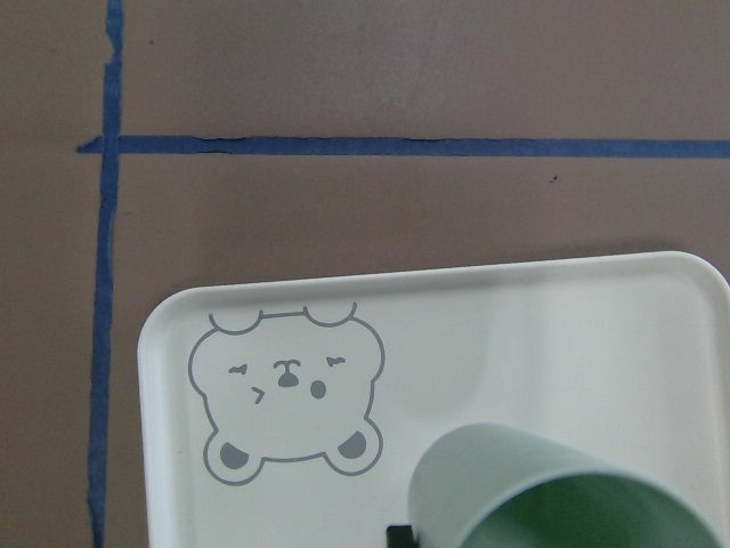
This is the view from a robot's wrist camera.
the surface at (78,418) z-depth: 0.279 meters
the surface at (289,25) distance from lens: 0.291 meters
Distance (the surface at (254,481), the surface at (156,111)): 0.205 meters
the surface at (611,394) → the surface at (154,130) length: 0.285 meters
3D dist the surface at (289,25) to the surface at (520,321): 0.205 meters
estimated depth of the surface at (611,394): 0.282 meters
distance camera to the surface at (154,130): 0.287 meters
